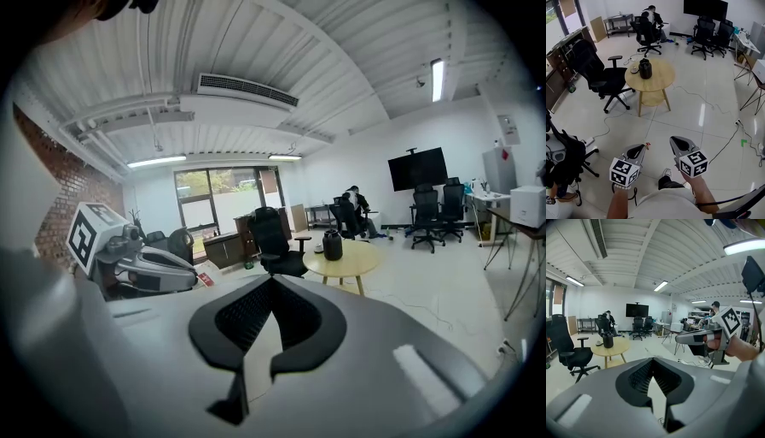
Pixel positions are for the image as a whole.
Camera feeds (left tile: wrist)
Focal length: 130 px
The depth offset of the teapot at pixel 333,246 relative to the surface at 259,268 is -1.63 meters.
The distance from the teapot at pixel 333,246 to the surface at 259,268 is 1.96 meters.
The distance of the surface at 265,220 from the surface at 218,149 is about 2.73 meters.
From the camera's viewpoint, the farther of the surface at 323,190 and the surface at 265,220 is the surface at 323,190.
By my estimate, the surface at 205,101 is 1.16 meters from the camera.
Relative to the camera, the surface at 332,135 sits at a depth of 3.32 meters.
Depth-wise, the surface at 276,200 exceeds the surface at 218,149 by 1.68 meters.
